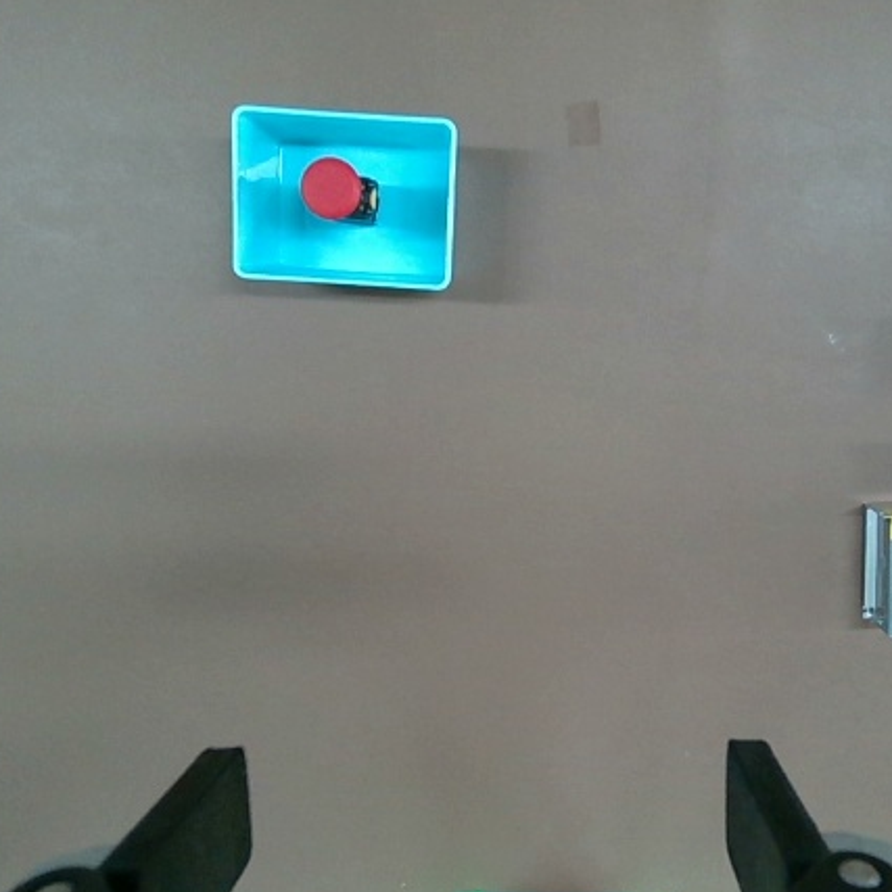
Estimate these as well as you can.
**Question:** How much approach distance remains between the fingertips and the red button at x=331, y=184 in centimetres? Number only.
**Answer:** 37.6

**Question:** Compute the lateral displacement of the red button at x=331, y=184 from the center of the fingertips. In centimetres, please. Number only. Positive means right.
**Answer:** -12.7

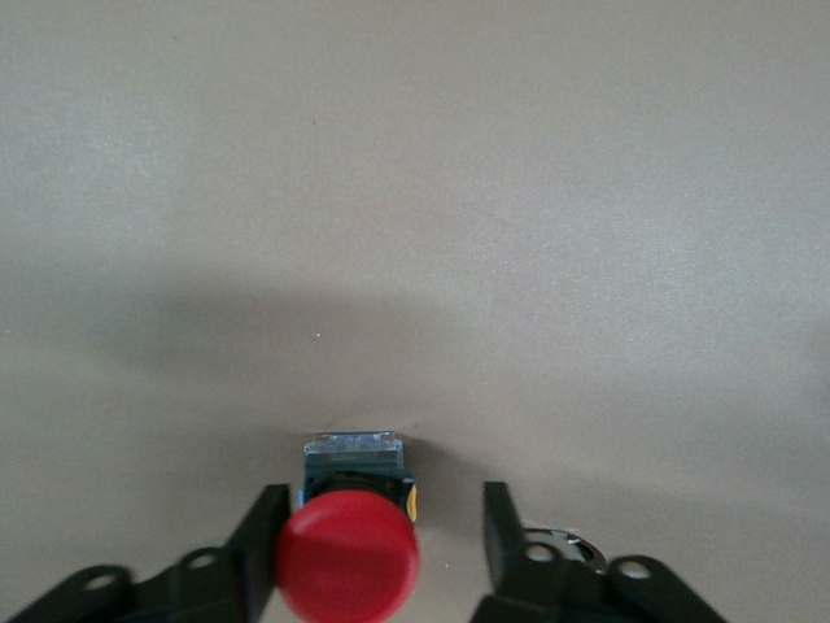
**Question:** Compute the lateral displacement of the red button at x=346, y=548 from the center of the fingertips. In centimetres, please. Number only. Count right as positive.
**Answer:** -1.0

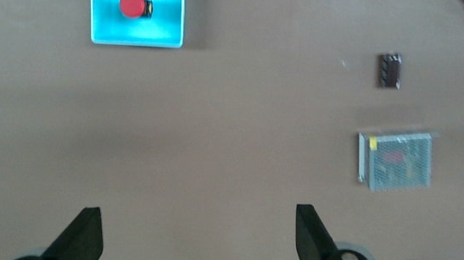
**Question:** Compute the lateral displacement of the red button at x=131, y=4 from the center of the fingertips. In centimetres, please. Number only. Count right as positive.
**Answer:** -12.9

